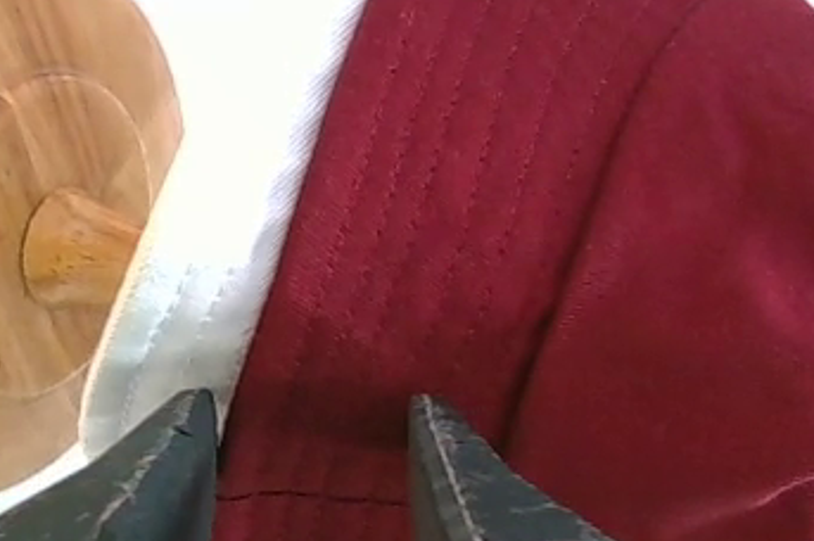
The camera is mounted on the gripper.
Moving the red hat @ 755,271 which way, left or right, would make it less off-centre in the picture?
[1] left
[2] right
1
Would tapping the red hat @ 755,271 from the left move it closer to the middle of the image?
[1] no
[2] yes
1
